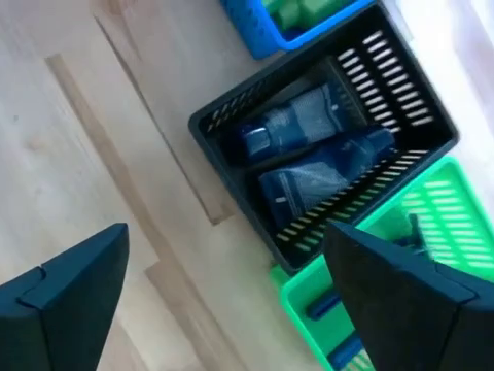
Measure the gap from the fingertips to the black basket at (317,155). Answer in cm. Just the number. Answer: 15.5
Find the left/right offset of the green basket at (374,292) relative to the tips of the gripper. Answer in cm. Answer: right by 3.2
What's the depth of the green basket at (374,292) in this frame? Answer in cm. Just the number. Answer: 8.2
